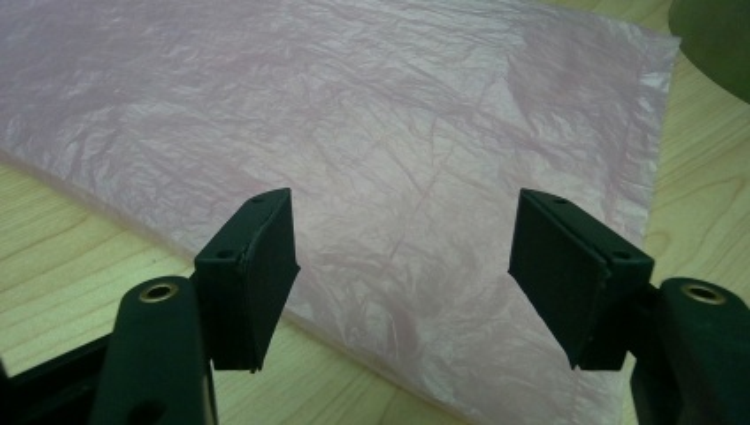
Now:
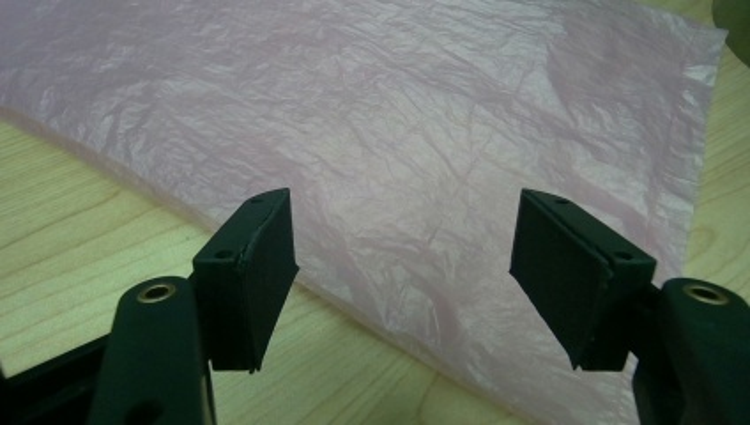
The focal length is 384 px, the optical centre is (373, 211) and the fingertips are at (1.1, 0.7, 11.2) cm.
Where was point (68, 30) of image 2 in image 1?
[37, 58]
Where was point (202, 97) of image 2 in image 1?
[169, 119]
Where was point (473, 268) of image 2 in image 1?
[433, 280]
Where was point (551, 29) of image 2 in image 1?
[511, 41]
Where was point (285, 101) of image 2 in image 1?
[252, 121]
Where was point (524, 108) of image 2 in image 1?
[485, 120]
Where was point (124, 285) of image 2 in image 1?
[90, 311]
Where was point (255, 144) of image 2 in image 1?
[221, 164]
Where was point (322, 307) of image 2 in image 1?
[285, 326]
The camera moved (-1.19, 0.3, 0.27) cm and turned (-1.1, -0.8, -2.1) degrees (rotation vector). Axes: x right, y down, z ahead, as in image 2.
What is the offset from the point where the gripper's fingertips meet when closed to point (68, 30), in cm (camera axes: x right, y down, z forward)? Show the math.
In image 1: (37, 58)
Lens distortion: small
Corrected for the turn = (37, 58) rotated by (1.1, 0.8, 2.1) degrees = (50, 39)
Shift in x = 50 - 68 = -18 px
Pixels from centre = 50 - 373 = -323 px
Depth = (focal length * move right - pixels from centre * move ahead) / shift = (384 * (-1.19) - (-323) * 0.27) / (-18) = (-456.96 - (-87.21)) / (-18) = -369.75 / (-18) = 20.5 cm
Right of the camera: about -16.4 cm
Down from the camera: about -9.8 cm
From the fingertips = (right, down, depth) - fingertips = (-16.4, -9.8, 20.5) - (1.1, 0.7, 11.2) = (-17.5, -10.5, 9.3) cm
If I closed now, would that point be between the fingertips? no
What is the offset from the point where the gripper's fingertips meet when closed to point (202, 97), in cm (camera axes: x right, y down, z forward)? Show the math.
In image 1: (169, 119)
Lens distortion: small
Corrected for the turn = (169, 119) rotated by (1.1, 0.8, 2.1) degrees = (178, 105)
Shift in x = 178 - 202 = -24 px
Pixels from centre = 178 - 373 = -195 px
Depth = (focal length * move right - pixels from centre * move ahead) / shift = (384 * (-1.19) - (-195) * 0.27) / (-24) = (-456.96 - (-52.65)) / (-24) = -404.31 / (-24) = 16.8 cm
Right of the camera = (x - centre x) * depth / focal length = (202 - 373) * 16.8 / 384 = -7.5 cm
Down from the camera = (y - centre y) * depth / focal length = (97 - 211) * 16.8 / 384 = -5.0 cm
From the fingertips = (right, down, depth) - fingertips = (-7.5, -5.0, 16.8) - (1.1, 0.7, 11.2) = (-8.6, -5.7, 5.6) cm
If I closed now, would that point be between the fingertips? no
